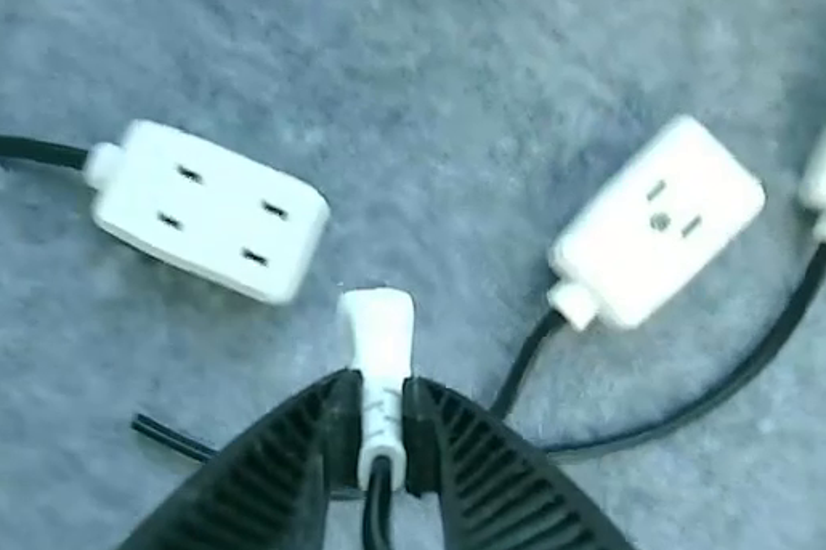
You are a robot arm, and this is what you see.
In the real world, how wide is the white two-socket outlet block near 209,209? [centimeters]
3.0 centimeters
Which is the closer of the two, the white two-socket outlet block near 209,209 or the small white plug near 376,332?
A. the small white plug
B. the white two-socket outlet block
A. the small white plug
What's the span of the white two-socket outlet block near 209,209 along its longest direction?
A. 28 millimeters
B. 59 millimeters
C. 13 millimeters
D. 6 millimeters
B. 59 millimeters
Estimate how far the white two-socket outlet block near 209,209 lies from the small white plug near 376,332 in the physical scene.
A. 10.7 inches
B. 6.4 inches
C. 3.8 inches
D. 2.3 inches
D. 2.3 inches
